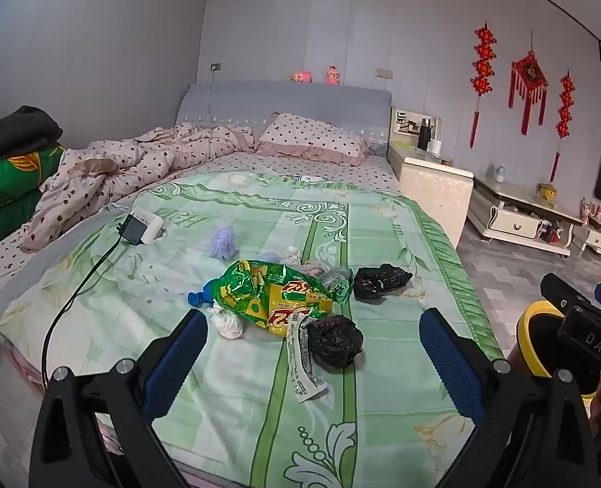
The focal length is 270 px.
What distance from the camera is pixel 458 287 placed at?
478 mm

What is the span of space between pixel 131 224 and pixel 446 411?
71.0 cm

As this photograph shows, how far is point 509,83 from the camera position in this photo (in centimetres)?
164.3

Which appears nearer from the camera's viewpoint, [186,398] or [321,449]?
[321,449]

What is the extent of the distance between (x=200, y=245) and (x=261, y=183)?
1.553 ft

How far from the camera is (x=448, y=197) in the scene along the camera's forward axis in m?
1.309

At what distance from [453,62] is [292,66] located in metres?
1.567

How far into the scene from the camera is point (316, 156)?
1713 mm

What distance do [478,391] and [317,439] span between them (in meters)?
0.228

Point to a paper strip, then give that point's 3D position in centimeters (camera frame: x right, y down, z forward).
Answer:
(307, 369), at (0.7, 15.3, 29.7)

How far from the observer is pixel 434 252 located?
58.4 cm

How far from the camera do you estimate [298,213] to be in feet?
2.554

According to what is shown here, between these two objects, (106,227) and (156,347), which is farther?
(106,227)

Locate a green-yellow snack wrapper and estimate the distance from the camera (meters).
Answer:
(266, 296), 0.367 meters

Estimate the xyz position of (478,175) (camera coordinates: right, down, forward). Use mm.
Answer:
(1731, -657, 2094)

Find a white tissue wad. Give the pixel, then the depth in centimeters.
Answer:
[227, 324], 32.8 centimeters

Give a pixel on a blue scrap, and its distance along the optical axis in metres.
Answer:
[197,298], 0.409 metres

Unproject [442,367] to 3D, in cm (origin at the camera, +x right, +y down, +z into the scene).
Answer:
(5.3, 4.8, 8.1)

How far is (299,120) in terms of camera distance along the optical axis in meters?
1.869

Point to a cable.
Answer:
(135,229)

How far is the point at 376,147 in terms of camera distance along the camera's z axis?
6.415ft

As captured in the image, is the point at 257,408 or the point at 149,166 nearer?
the point at 257,408

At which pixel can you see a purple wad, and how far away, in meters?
[224,242], 0.507 meters
